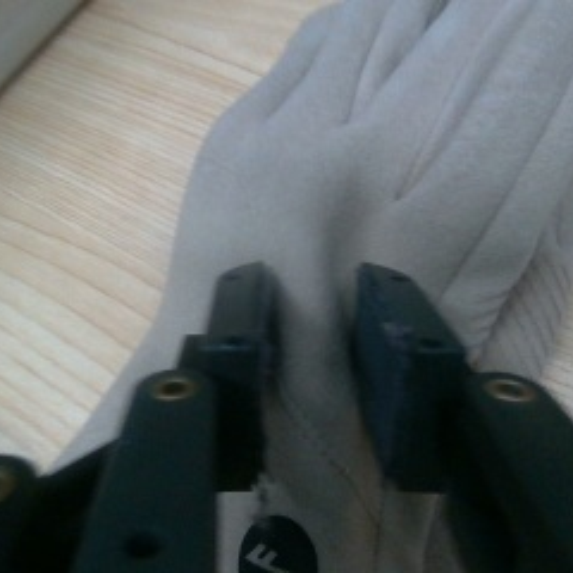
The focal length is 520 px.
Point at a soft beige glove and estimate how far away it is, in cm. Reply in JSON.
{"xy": [402, 156], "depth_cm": 11.0}
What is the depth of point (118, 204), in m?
0.166
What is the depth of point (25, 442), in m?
0.134
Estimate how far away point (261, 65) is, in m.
0.184
